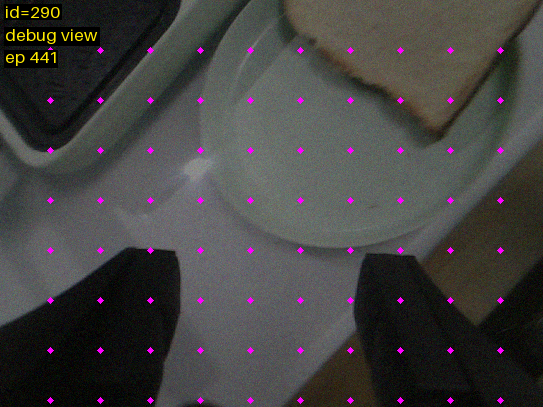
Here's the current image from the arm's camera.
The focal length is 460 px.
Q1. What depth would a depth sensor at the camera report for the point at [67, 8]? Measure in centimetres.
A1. 30.8 centimetres, roughly.

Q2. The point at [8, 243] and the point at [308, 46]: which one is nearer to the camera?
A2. The point at [308, 46] is closer to the camera.

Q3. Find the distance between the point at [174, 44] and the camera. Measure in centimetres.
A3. Looks like 27.8 centimetres.

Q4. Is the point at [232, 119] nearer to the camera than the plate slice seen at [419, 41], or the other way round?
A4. The plate slice seen at [419, 41] is nearer.

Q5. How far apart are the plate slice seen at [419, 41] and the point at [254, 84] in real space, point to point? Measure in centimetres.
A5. It's about 10.8 centimetres.

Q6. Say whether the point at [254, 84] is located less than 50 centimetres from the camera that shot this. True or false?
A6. True.

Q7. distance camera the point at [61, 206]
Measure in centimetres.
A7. About 34.5 centimetres from the camera.

